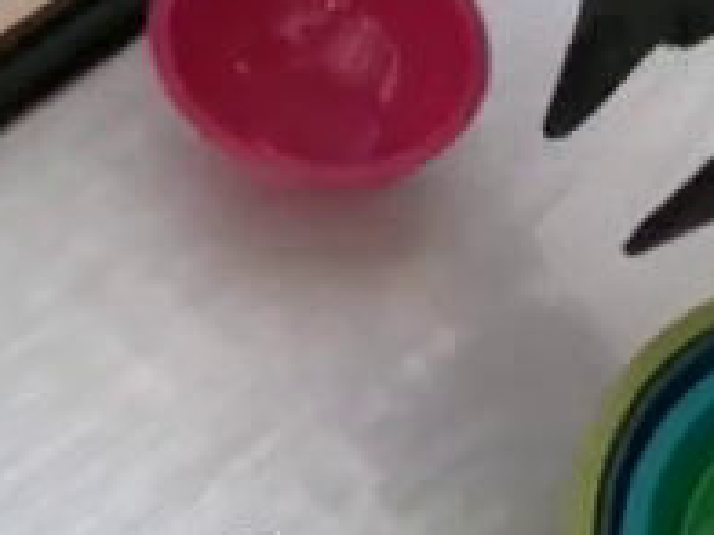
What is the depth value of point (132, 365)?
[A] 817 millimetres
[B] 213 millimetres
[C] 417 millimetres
[C] 417 millimetres
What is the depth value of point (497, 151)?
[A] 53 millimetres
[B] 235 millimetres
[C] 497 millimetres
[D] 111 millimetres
[C] 497 millimetres
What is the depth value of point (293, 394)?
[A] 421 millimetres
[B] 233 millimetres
[A] 421 millimetres
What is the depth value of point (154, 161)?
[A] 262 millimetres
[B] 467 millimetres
[B] 467 millimetres
